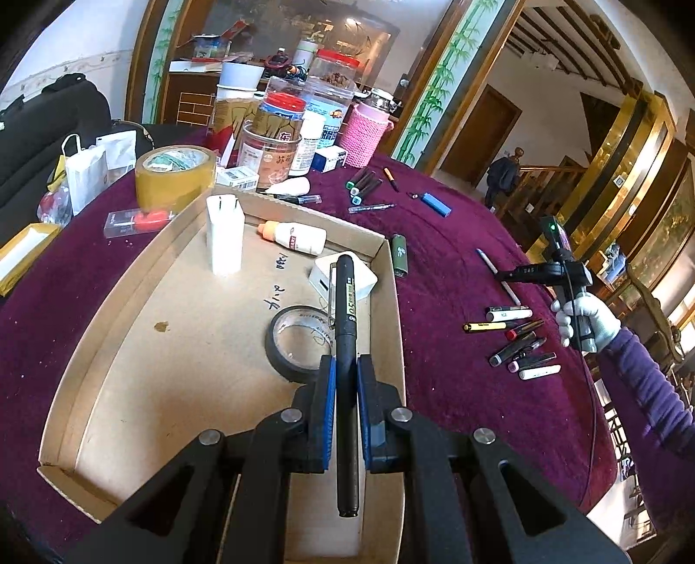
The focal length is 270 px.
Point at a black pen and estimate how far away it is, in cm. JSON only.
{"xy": [345, 329], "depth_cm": 13.2}
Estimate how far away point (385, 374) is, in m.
0.187
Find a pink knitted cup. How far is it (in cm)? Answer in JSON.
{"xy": [364, 134], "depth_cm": 48.1}
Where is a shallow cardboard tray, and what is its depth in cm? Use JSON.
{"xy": [130, 286], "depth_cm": 15.0}
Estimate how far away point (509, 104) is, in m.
3.323
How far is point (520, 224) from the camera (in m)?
2.835
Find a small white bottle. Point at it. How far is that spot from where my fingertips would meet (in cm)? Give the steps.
Where the fingertips would meet: pixel (345, 361), depth ≈ 13.1 cm
Small white bottle: pixel (300, 237), depth ≈ 25.6 cm
Ahead = object depth − fingertip depth = 25.6 − 13.1 = 12.5 cm
Right of the fingertips ≈ -4.4 cm
Down from the fingertips ≈ -8.8 cm
Distance = √(ahead² + right² + down²) = √(12.5² + (-4.4)² + (-8.8)²) = 15.9 cm
